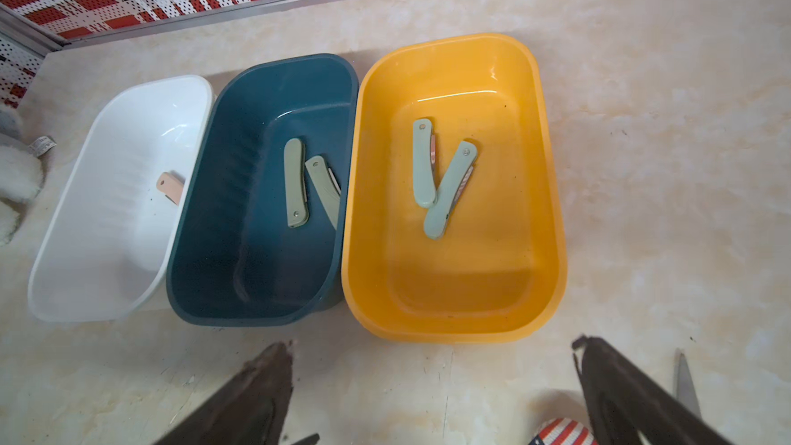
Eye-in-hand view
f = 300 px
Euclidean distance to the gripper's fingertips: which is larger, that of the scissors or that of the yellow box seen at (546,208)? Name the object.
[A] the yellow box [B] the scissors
B
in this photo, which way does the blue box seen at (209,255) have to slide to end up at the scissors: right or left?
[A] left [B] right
B
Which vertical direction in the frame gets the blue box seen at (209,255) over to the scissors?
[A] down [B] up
A
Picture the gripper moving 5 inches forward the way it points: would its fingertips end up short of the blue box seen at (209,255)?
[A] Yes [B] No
A
